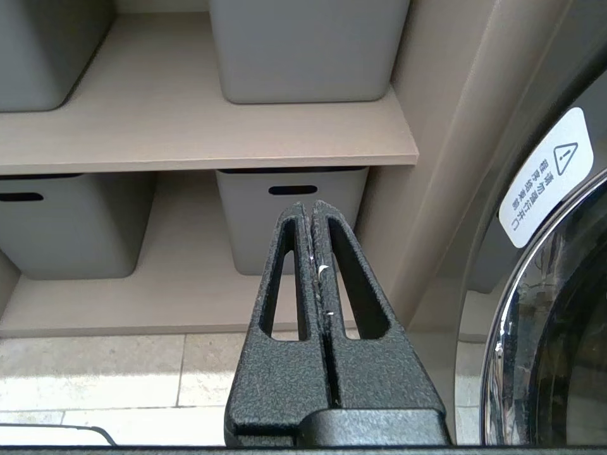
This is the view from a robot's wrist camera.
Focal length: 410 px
(1) The grey tubs @ <258, 224> to pixel <367, 196>, how far, in centimeters? Number only. Answer "not visible" if you can't see it.
Solution: 20.3
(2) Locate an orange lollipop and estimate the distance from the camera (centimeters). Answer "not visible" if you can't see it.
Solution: not visible
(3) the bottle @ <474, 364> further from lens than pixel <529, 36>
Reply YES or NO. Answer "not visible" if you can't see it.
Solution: not visible
